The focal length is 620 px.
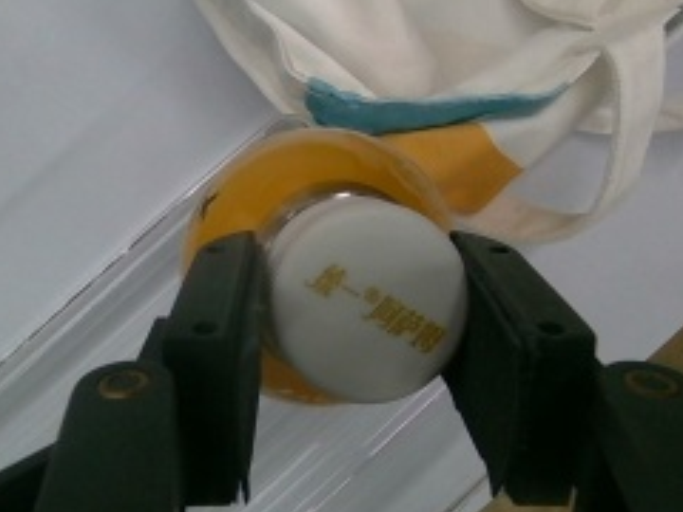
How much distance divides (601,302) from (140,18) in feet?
0.87

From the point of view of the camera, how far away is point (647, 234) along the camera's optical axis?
0.33m

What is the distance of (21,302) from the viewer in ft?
0.91

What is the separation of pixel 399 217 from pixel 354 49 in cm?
15.7

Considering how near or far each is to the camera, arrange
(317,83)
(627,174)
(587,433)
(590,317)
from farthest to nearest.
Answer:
(590,317), (627,174), (317,83), (587,433)

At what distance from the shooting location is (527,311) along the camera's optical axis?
0.08 meters

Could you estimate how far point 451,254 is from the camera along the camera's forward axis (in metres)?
0.10

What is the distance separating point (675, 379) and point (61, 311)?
0.878 feet

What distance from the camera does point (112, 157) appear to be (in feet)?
0.92

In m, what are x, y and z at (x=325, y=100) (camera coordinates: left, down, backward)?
(0.005, -0.051, -0.202)

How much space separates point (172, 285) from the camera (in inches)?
11.33

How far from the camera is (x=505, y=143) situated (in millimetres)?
226

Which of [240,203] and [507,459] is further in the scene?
[240,203]

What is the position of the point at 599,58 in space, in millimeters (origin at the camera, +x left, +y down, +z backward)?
(-87, -67, -215)

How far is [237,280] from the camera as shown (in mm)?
88

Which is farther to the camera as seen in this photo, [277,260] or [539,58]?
[539,58]

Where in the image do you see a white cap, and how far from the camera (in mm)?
(365,305), 93 mm

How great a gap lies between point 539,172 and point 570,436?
25.3 cm
